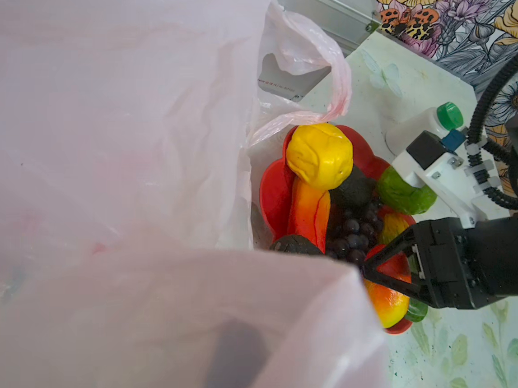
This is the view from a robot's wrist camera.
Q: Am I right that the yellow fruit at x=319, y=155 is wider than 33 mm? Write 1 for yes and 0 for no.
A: 1
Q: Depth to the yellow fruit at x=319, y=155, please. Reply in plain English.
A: The yellow fruit at x=319, y=155 is at a depth of 13.8 in.
